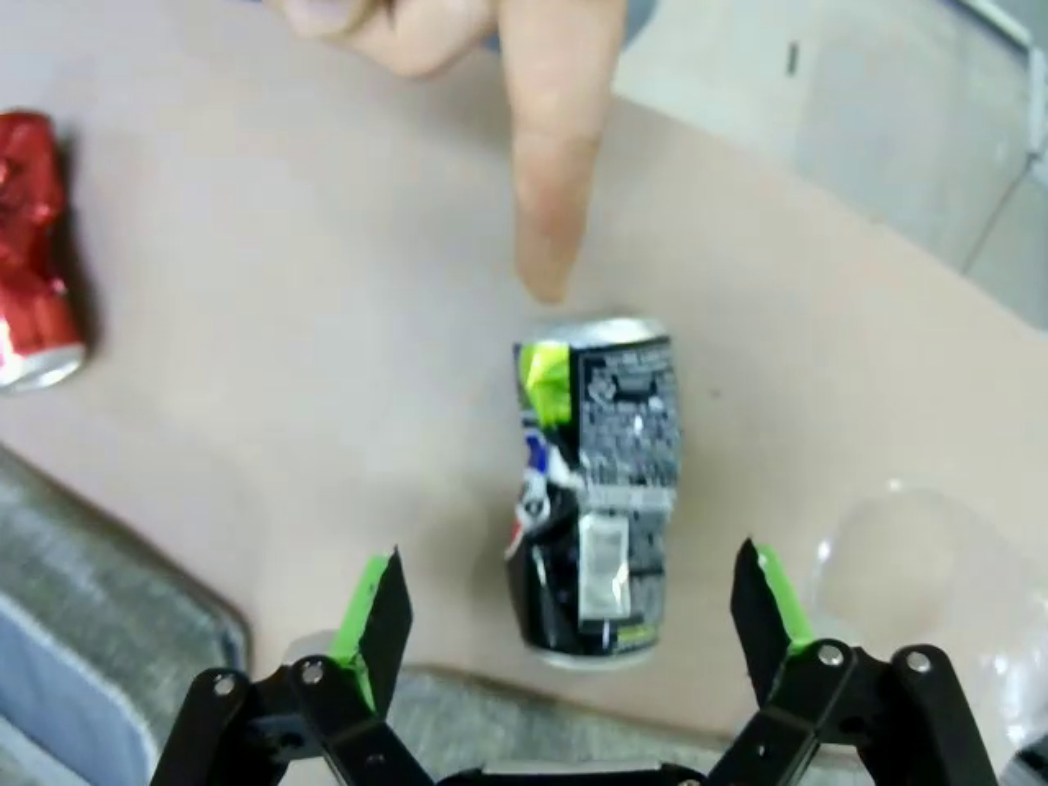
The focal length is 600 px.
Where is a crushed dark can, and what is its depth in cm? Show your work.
Pixel: (593, 492)
Endpoints: (520, 487), (676, 494)
Size in pixels = sqrt((676 - 520)^2 + (494 - 487)^2) = 156 px
Real size ≈ 5.1 cm
Depth = focal length * real size / size in pixels = 600 * 5.1 / 156 = 19.6 cm
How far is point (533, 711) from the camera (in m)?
0.229
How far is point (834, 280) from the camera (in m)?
0.217
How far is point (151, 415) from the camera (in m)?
0.229
